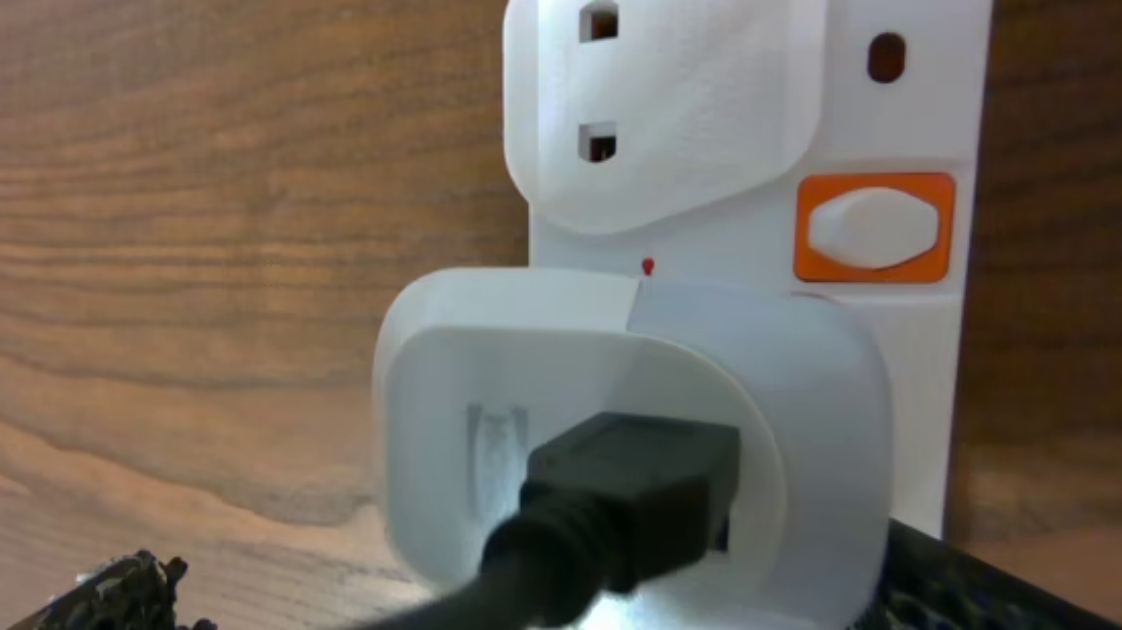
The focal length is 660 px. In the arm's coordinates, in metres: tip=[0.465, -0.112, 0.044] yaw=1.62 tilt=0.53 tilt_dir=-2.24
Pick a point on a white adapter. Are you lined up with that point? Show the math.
White adapter: pixel (740, 120)
Spot straight below the gripper: (474, 592)
Error right in the picture ≈ 0.031 m
Error up in the picture ≈ 0.070 m
Picture right, in the arm's axes = (cos(yaw), sin(yaw)) = (cos(1.62), sin(1.62)) = (-0.049, 0.999)
Picture up, in the arm's axes = (-sin(yaw), cos(yaw)) = (-0.999, -0.049)
Move = error right · picture right + error up · picture up = 0.031 · (-0.049, 0.999) + 0.070 · (-0.999, -0.049) = (-0.071, 0.028) m
Goal = tip + move = (0.465, -0.112) + (-0.071, 0.028) = (0.394, -0.084) m
Distance to move = √((-0.071)² + 0.028²) = 0.076 m
Lined up (within 0.02 m)? 0.076 ≥ 0.02, so no
